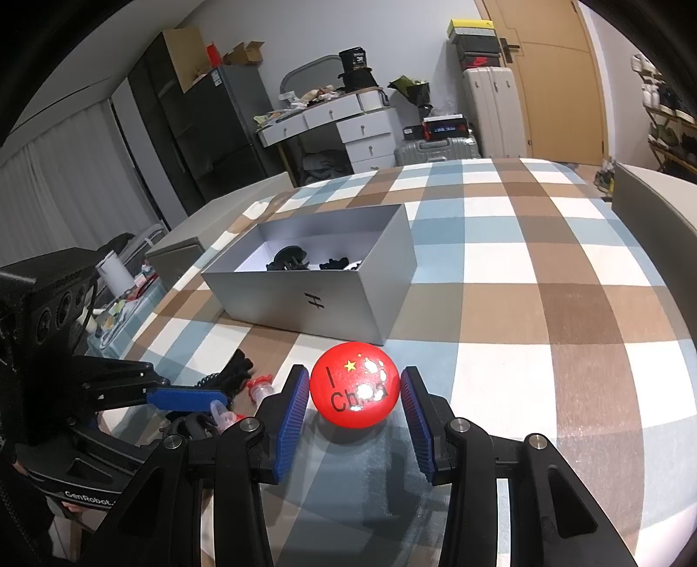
sensor-to-round red badge near column 355, row 391 distance ... 11.5 centimeters
camera distance the spot at column 399, row 93 minus the spot at column 254, row 185 ... 78.0 centimeters
the silver box near column 314, row 297-the spot at column 377, row 413 closer to camera ... The spot at column 377, row 413
the checked tablecloth near column 545, row 314 z-depth ... 15.7 centimeters
distance from camera to the spot at column 382, row 200 ... 39.7 centimeters
more distant: the spot at column 412, row 452 or the spot at column 431, row 206 ... The spot at column 431, row 206
